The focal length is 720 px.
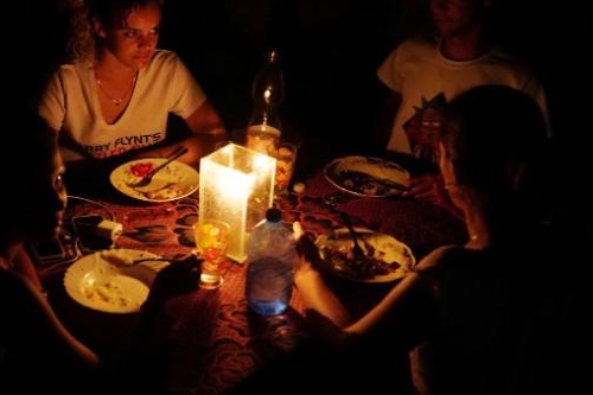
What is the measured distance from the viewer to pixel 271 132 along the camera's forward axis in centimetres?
272

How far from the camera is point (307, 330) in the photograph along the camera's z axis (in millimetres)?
2083

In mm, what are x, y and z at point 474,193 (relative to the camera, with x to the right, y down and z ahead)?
(581, -12, 2348)

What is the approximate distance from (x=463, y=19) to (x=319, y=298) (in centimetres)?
175

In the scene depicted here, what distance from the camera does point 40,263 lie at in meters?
2.24

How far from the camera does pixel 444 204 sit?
2.86 m

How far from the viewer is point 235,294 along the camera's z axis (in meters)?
2.20

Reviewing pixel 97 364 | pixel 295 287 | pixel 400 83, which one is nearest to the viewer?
pixel 97 364

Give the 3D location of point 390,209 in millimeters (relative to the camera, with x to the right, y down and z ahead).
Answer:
(370, 46, 2829)

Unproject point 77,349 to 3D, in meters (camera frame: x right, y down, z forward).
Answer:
(-0.57, 0.40, 1.88)

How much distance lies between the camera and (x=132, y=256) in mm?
2296

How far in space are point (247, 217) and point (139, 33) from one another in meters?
1.14

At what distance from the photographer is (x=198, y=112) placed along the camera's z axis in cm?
356

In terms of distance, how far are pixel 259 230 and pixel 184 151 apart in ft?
3.44

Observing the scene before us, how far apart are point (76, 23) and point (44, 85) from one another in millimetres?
317

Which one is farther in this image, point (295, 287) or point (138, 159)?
point (138, 159)

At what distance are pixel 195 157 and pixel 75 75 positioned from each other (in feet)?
2.21

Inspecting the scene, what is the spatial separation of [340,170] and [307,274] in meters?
0.92

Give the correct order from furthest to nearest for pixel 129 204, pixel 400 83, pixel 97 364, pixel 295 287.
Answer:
1. pixel 400 83
2. pixel 129 204
3. pixel 295 287
4. pixel 97 364

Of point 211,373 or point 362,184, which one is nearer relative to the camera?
point 211,373

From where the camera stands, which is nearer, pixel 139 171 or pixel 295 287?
pixel 295 287

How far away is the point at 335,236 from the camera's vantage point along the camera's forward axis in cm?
255

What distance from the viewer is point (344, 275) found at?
7.61 ft
